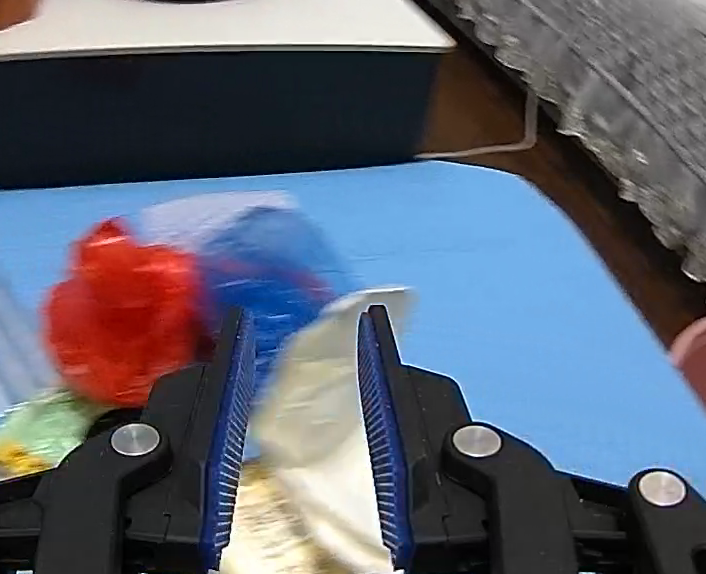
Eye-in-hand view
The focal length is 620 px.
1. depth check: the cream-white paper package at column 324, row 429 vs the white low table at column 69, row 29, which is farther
The white low table
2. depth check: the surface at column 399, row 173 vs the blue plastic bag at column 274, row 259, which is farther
The surface at column 399, row 173
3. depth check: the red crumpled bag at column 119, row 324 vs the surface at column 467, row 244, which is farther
The surface at column 467, row 244
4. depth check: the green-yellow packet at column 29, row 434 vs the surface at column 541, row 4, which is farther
The surface at column 541, row 4
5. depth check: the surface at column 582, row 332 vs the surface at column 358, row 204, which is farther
The surface at column 358, row 204
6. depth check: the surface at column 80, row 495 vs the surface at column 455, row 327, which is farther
The surface at column 455, row 327
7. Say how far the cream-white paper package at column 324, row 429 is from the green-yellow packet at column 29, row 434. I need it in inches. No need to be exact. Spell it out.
Five inches
